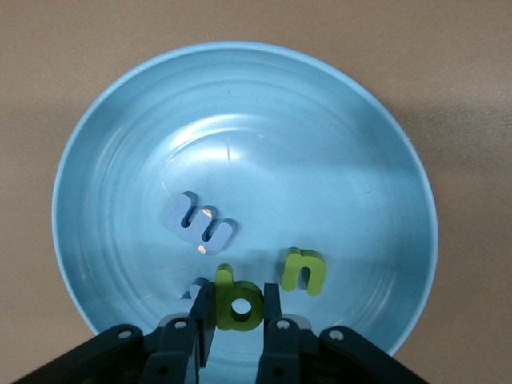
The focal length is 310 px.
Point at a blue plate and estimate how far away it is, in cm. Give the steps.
Location: (254, 127)
Endpoints: (56, 178), (433, 206)
Size in the image = √((433 - 56)² + (206 - 178)²) = 378 px
Actual size ≈ 18.6 cm
Distance = focal length × actual size / size in the image = 310 × 18.6 / 378 = 15.3 cm
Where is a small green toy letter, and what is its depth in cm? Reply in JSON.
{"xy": [299, 259], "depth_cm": 17.0}
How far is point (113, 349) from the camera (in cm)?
10.1
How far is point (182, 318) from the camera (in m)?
0.120
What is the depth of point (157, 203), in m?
0.181
